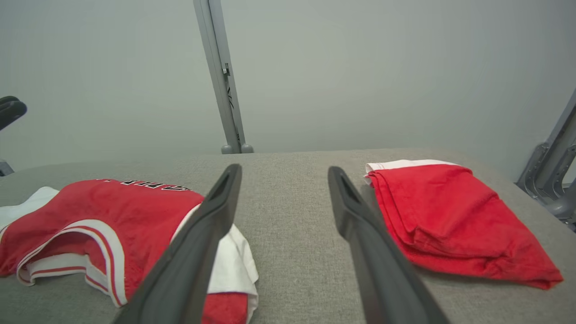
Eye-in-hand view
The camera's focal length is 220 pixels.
Operator: Which sits further from the lens, the folded cloth at 441,211 or the spot at pixel 450,132?
Robot: The spot at pixel 450,132 sits farther back.
Operator: Which is nearer to us in this shot, the spot at pixel 87,211 or the spot at pixel 199,109?
Robot: I'd say the spot at pixel 87,211.
Operator: How far does the folded cloth at 441,211 sit from the garment at 134,211 in metres?
Robot: Around 0.328 m.
Operator: i need the depth for the garment at 134,211
In metres, please.
Robot: 0.232 m from the camera.
Operator: i need the depth for the spot at pixel 524,129
In metres, please.
Robot: Estimated at 0.655 m.
